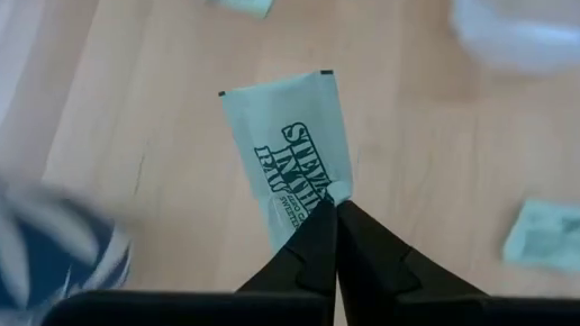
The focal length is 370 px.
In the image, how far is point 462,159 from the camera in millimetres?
210

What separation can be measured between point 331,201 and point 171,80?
0.188m

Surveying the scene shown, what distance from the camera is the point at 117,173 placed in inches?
9.40

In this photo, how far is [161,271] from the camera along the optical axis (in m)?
0.219

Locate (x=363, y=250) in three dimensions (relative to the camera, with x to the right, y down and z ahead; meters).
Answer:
(0.015, 0.017, 0.073)

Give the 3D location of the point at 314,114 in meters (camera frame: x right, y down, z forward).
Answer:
(0.007, -0.013, 0.100)

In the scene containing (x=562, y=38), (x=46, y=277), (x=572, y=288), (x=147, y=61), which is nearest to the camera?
(x=46, y=277)

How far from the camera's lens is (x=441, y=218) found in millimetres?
204

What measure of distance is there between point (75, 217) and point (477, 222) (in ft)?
0.677

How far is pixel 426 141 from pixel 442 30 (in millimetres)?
75

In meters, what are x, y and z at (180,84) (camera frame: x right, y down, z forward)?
(-0.075, -0.054, 0.248)

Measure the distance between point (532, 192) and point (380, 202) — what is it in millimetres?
83

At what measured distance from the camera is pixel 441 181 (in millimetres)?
209

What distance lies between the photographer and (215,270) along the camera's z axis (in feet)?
0.704

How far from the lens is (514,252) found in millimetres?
194

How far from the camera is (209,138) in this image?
235 millimetres

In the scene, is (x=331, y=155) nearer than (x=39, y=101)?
Yes

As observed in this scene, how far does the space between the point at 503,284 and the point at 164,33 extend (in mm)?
267

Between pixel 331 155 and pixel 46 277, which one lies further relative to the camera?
pixel 46 277

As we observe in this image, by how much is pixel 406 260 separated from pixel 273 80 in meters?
0.189

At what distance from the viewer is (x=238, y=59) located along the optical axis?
247mm

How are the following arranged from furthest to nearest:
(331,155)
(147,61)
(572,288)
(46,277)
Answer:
1. (147,61)
2. (572,288)
3. (46,277)
4. (331,155)
